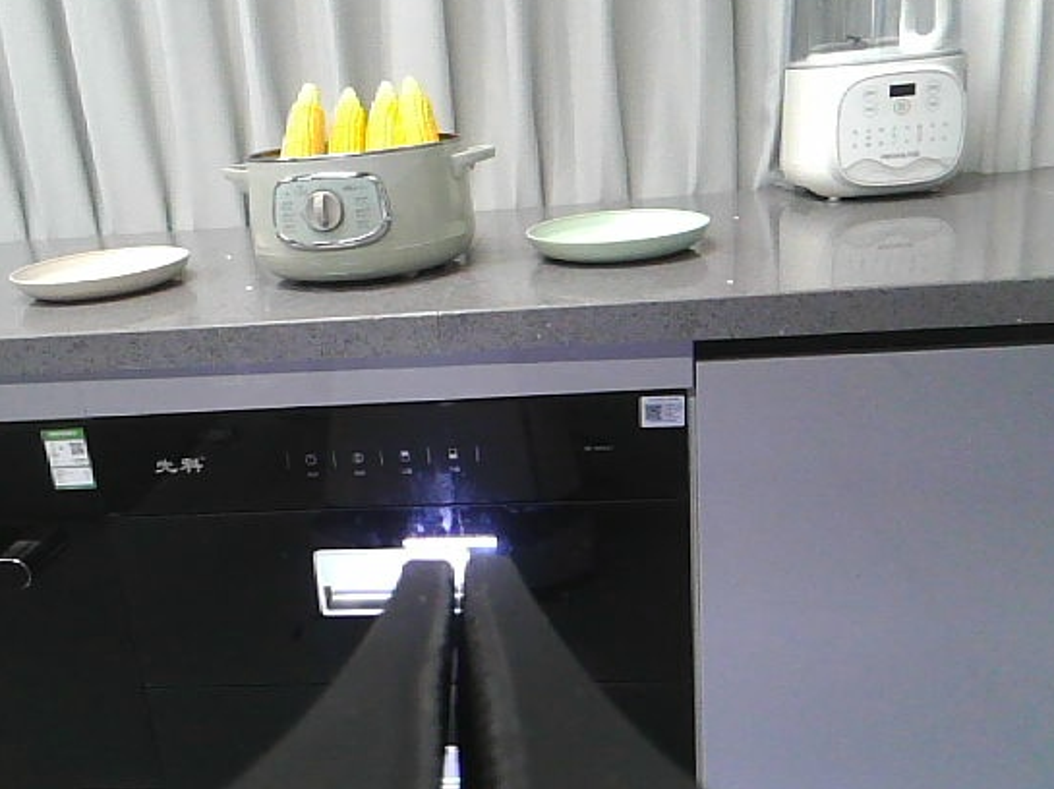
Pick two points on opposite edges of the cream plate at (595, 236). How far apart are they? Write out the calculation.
Real span ≈ 17.5 cm
Edges: (533, 242), (704, 228)
Apparent span = √((704 − 533)² + (242 − 228)²) = 172 px
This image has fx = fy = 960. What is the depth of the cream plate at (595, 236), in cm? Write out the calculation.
Distance from the camera = focal length × real span ÷ apparent span = 960 × 17.5 ÷ 172 = 97.7 cm
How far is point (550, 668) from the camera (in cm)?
9.0
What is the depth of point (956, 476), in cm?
86.8
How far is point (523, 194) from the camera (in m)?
1.446
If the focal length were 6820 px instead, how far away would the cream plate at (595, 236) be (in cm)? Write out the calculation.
Distance from the camera = focal length × real span ÷ apparent span = 6820 × 17.5 ÷ 172 = 693.9 cm
